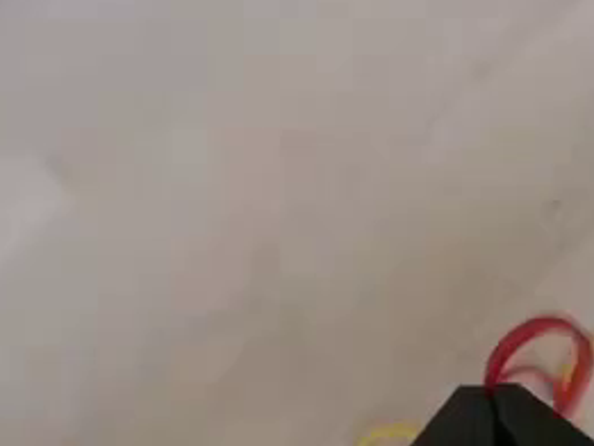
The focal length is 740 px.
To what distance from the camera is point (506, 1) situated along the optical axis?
0.606 feet

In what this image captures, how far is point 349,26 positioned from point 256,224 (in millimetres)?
55

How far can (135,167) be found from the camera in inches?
7.84

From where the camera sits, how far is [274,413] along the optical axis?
19.7 centimetres

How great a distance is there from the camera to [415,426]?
0.191 metres

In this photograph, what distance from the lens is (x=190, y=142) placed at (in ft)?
0.646

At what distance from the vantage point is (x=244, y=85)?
0.195 m

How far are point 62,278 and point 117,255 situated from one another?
1.6 centimetres

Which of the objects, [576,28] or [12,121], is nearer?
[576,28]

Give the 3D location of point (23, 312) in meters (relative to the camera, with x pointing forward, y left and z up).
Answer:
(0.205, 0.071, -0.024)

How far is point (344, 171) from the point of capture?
192 millimetres

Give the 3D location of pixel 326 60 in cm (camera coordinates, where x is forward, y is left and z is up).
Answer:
(19.1, -0.8, 4.1)

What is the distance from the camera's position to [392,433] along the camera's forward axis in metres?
0.192

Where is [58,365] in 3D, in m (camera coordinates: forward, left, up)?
(0.204, 0.063, -0.039)

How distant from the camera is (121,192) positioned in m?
0.200

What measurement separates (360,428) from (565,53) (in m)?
0.111

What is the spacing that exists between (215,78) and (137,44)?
21 mm

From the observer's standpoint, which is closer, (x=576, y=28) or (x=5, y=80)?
(x=576, y=28)

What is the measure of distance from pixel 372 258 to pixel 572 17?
0.260 ft

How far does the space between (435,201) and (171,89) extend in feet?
0.240
